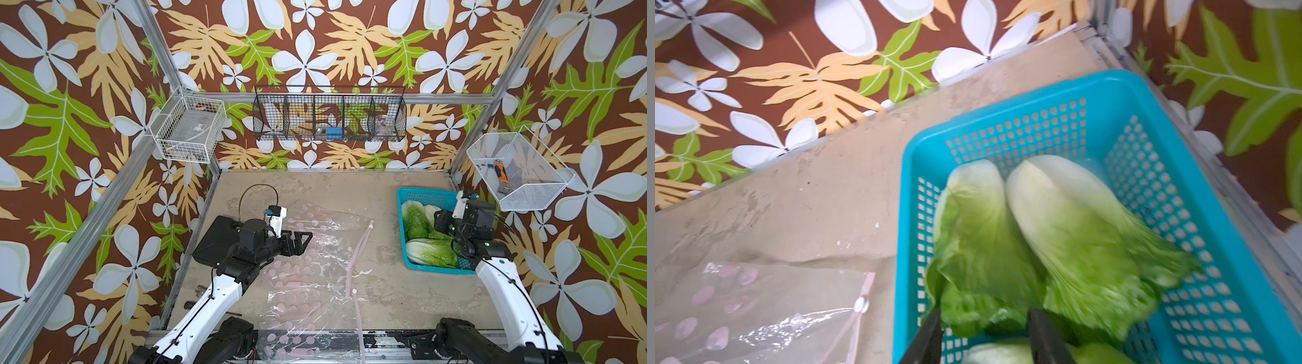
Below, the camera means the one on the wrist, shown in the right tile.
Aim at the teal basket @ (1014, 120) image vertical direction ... up
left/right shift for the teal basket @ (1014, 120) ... right: 3 cm
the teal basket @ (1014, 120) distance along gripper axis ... 22 cm
